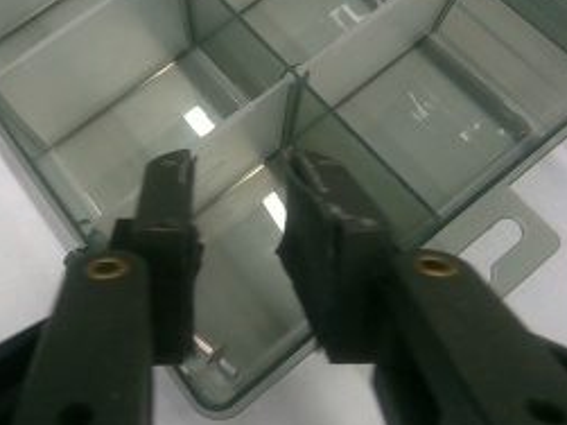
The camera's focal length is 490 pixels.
(1) camera to the spot at pixel column 168, row 191 distance pls
Answer in inches.
Solution: 3.5 in
(2) Order the spot at pixel column 23, row 247 and the spot at pixel column 188, row 389 by distance to the camera: which is closest?
Solution: the spot at pixel column 188, row 389
(3) Is the spot at pixel column 5, row 114 or the spot at pixel column 382, row 105 the nearer one?
Solution: the spot at pixel column 5, row 114
